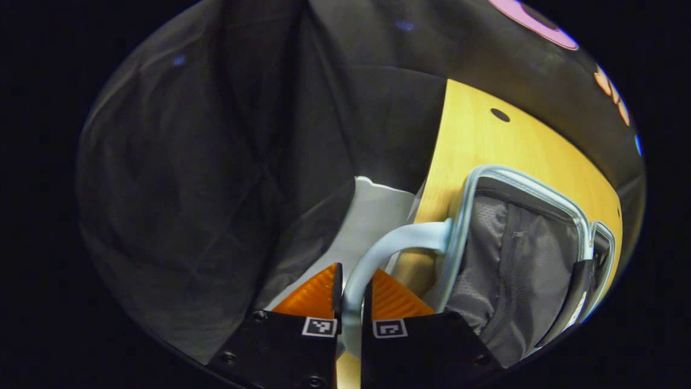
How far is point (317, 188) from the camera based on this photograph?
0.733 meters

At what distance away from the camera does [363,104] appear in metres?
0.557

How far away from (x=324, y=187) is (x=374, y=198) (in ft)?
0.818

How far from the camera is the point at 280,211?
2.162 feet

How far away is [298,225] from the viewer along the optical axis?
750 millimetres

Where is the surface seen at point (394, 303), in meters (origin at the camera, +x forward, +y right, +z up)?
(0.084, 0.025, -0.065)

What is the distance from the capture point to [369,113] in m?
0.584

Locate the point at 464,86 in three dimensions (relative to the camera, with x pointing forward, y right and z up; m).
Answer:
(0.378, 0.329, 0.344)

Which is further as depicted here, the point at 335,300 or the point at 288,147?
the point at 288,147

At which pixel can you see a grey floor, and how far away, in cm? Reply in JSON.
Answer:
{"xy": [369, 223], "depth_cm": 81.9}

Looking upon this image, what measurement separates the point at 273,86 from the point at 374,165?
54.1 cm

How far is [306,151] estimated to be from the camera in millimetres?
607

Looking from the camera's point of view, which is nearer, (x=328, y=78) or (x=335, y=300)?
(x=335, y=300)

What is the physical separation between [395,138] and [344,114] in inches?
7.97

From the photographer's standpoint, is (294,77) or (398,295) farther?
(294,77)

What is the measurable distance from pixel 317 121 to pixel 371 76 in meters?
0.234

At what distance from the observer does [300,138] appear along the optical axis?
0.566m

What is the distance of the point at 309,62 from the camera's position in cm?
40.3
